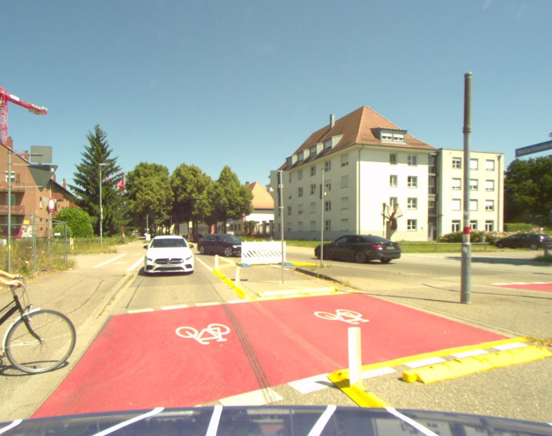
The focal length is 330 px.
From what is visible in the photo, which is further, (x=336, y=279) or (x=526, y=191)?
(x=526, y=191)

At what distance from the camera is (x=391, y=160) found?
145 ft

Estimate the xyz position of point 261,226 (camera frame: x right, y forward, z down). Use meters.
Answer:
(-3.66, 71.03, 1.89)

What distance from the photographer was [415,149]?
4477cm

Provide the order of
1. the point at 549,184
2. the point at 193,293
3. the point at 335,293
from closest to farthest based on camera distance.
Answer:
the point at 193,293, the point at 335,293, the point at 549,184

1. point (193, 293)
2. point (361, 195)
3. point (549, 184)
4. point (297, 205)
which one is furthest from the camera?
point (549, 184)

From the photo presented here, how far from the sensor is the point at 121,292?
841 cm

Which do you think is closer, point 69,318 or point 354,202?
point 69,318

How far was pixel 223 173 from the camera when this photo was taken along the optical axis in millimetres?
49095

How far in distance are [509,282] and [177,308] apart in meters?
11.2

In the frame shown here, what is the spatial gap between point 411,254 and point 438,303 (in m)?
7.14

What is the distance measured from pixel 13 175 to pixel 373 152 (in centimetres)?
4335

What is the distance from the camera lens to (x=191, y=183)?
74.4 m

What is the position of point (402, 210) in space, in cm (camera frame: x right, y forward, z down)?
(1487, 4455, -84)

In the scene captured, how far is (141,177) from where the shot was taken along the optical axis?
69.9 meters

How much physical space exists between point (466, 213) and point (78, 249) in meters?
46.8

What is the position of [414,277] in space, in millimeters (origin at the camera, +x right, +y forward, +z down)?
(4785, 12932, 2161)

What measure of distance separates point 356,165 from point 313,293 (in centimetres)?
3580

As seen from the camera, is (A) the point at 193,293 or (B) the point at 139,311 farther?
(A) the point at 193,293

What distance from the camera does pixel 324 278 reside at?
1099cm

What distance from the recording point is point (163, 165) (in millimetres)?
76505

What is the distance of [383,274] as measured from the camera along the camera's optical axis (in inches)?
546

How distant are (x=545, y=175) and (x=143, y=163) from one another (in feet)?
275
